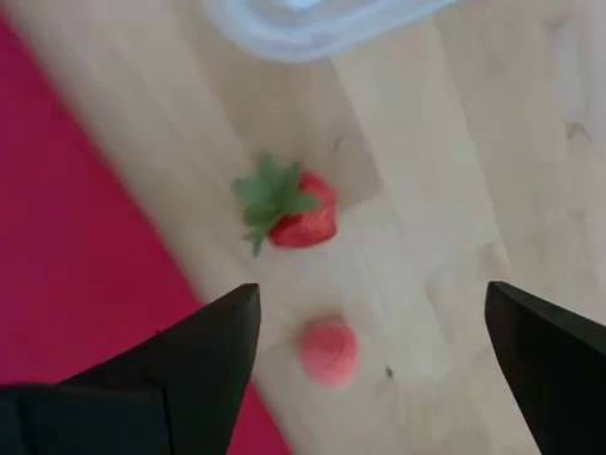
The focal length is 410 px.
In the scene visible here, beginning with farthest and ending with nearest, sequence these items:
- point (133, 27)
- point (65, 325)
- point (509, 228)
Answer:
point (509, 228)
point (65, 325)
point (133, 27)

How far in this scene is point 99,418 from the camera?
0.153ft

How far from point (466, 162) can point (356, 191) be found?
0.176 ft

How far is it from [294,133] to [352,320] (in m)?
0.10

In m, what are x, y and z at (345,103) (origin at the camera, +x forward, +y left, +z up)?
(0.167, -0.018, 0.051)

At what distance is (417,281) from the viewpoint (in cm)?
20.2

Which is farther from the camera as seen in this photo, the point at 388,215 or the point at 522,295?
the point at 388,215

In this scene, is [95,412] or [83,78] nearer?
[95,412]

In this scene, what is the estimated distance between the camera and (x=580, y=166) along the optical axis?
0.20 meters

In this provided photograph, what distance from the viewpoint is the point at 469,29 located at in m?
0.17

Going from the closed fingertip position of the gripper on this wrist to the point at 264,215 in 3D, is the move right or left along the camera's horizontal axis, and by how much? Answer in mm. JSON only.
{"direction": "left", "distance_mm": 35}

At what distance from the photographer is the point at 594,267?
8.80 inches

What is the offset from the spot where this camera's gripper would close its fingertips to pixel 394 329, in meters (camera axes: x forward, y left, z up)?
(0.103, -0.030, -0.034)

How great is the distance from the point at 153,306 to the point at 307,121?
4.04 inches

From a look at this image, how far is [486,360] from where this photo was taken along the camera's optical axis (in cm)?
23.1

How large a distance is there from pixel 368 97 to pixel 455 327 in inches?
5.25

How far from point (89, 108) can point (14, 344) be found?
102 millimetres

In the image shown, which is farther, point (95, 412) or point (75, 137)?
point (75, 137)

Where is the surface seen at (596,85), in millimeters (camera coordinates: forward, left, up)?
(185, -141, 69)

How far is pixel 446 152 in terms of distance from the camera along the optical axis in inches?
7.11

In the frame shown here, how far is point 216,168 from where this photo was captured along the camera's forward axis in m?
0.17

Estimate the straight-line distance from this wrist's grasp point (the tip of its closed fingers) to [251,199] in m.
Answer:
0.09

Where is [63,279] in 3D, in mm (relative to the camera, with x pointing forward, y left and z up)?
(171, 96, -21)

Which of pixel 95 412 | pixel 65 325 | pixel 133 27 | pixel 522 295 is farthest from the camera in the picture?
pixel 65 325

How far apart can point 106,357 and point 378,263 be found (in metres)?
0.13

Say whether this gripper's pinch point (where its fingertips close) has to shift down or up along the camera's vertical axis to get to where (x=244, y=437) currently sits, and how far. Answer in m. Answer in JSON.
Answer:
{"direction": "down", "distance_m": 0.089}

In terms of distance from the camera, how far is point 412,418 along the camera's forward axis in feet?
0.77
